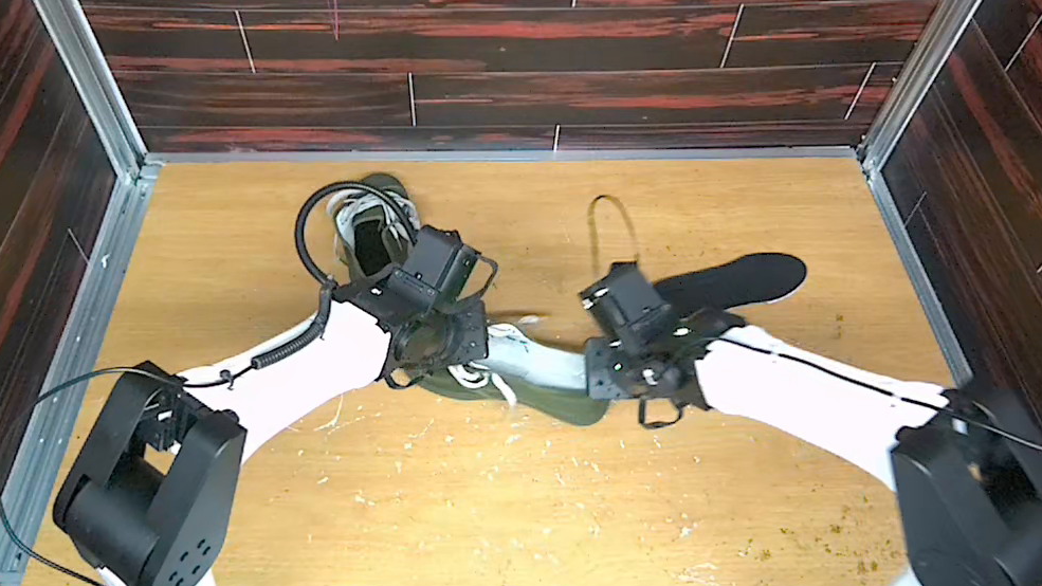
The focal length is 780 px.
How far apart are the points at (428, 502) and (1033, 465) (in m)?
0.591
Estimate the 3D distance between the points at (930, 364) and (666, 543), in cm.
44.1
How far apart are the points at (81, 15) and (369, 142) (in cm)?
44.3
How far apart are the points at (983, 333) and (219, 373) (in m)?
0.969
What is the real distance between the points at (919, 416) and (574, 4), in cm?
69.6
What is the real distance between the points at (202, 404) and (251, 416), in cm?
3.1
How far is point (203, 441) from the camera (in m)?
0.465
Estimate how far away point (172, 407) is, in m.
0.505
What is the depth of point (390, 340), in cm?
64.0
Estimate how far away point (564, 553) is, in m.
0.851
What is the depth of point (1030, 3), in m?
0.912
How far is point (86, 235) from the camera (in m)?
1.140
